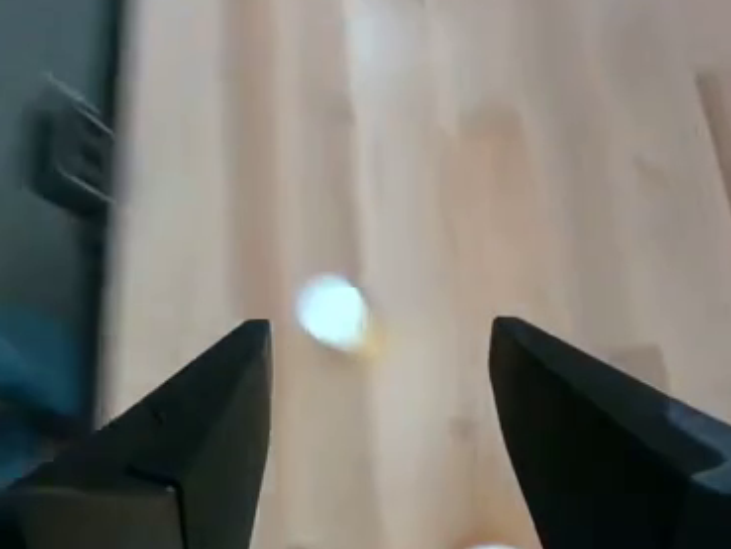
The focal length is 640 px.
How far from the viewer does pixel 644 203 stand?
31.8cm

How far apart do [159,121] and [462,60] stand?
0.181 m

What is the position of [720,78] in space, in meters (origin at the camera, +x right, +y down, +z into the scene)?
(0.179, -0.099, 0.328)

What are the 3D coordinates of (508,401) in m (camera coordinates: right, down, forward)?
(0.023, 0.020, 0.106)

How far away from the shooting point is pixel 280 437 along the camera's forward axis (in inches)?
12.53

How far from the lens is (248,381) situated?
0.083 m

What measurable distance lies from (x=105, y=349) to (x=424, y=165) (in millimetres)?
198

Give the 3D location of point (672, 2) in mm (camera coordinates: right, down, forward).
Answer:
(163, -145, 343)

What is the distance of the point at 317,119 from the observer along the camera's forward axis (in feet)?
1.182

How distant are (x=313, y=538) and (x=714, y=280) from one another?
0.722ft

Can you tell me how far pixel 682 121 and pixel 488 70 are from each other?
3.99 inches

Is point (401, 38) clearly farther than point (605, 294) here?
Yes

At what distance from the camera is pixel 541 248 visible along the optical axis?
32.1cm

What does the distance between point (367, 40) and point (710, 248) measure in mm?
211

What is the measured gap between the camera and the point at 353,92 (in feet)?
1.184

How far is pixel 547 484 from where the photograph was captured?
92mm

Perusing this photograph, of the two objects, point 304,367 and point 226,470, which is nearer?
point 226,470

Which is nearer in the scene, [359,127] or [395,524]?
[395,524]

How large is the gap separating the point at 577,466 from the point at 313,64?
0.327 metres

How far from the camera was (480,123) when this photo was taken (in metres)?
0.344

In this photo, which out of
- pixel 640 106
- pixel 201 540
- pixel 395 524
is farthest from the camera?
pixel 640 106

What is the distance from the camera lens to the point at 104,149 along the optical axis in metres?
0.353

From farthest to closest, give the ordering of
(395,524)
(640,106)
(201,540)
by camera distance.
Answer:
(640,106)
(395,524)
(201,540)
